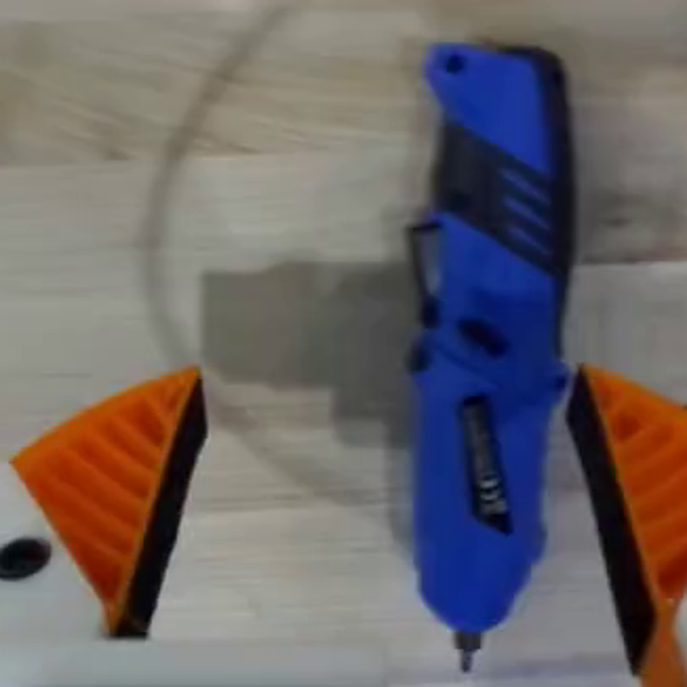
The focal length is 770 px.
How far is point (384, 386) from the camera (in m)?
0.294
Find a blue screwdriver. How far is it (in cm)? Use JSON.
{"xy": [492, 237], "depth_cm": 24.1}
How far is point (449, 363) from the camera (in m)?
0.251
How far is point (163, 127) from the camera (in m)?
0.268
